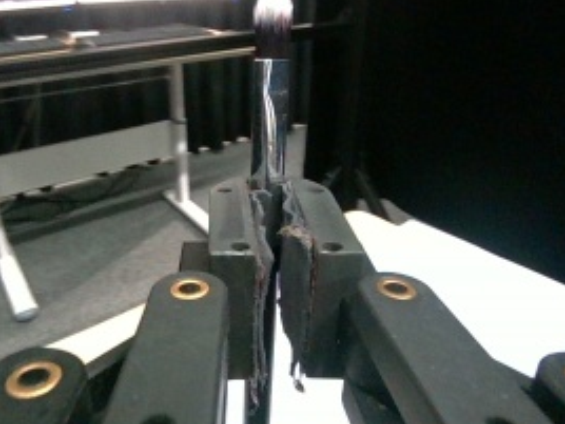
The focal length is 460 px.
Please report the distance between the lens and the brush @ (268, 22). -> 0.3 feet
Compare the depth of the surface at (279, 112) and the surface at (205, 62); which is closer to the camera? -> The surface at (279, 112)
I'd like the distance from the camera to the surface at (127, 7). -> 5.2 feet
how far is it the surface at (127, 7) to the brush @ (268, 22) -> 5.7 feet
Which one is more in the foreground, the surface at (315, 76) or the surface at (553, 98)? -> The surface at (553, 98)
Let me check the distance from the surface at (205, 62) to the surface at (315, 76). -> 3.0 feet
